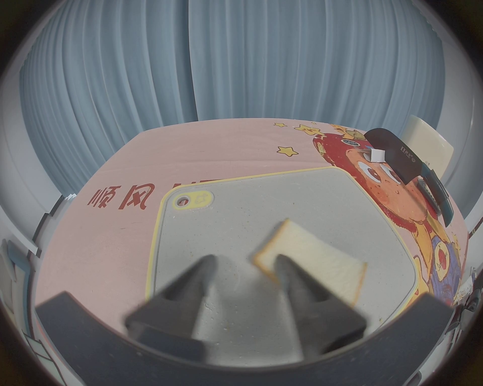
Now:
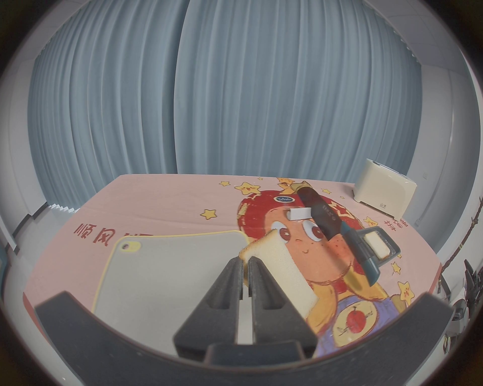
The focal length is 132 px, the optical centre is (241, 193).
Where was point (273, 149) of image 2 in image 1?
[305, 101]
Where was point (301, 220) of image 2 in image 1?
[378, 162]
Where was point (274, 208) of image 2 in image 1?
[348, 149]
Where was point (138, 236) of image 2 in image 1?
[200, 183]
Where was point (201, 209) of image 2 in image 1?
[274, 147]
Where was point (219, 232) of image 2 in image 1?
[316, 169]
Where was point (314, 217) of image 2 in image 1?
[387, 161]
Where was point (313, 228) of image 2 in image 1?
[390, 171]
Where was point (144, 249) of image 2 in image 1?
[222, 200]
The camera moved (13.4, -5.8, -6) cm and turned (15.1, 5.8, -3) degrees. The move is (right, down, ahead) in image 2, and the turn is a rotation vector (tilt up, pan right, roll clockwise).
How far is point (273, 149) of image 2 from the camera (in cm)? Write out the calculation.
Match in image 1: (305, 101)
Lens distortion: too large to triangulate
Depth ≈ 94.9 cm
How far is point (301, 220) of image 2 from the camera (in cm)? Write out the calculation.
Match in image 1: (378, 162)
Lens distortion: too large to triangulate
Depth ≈ 30.1 cm
